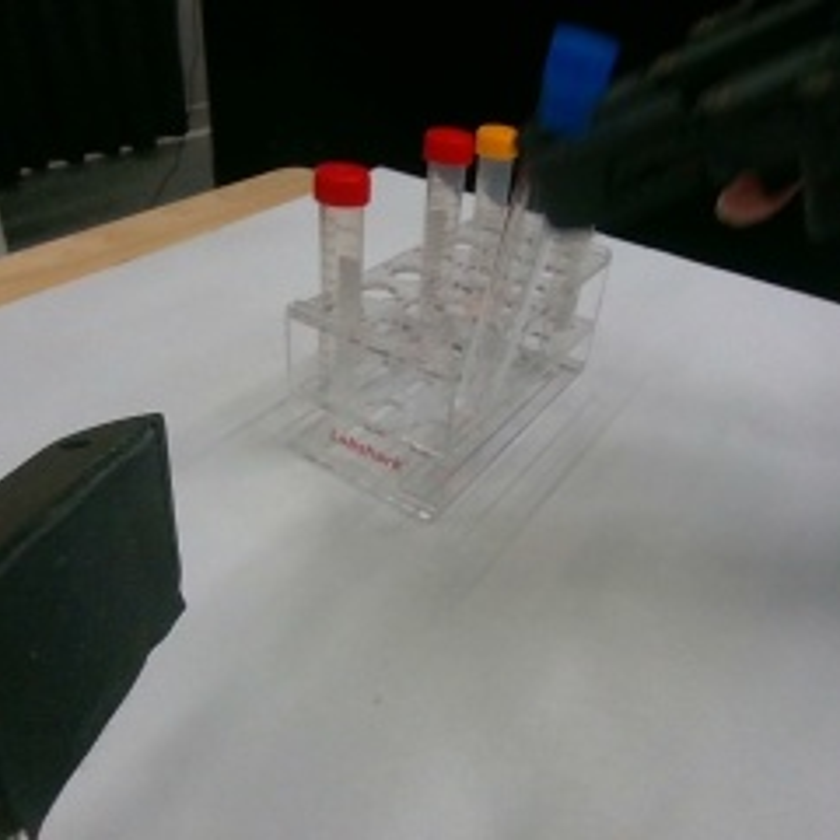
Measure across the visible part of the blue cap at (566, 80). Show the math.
Physical span ≈ 1.4 cm
Edges: (545, 74), (602, 90)
Apparent span = √((602 − 545)² + (90 − 74)²) = 59 px
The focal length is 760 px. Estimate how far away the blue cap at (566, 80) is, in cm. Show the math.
Depth = focal length × physical span ÷ apparent span = 760 × 1.4 ÷ 59 = 18.0 cm
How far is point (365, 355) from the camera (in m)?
0.30
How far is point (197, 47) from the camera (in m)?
2.54
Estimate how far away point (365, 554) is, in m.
0.30
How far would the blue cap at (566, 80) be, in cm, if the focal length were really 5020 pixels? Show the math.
Depth = focal length × physical span ÷ apparent span = 5020 × 1.4 ÷ 59 = 119.1 cm
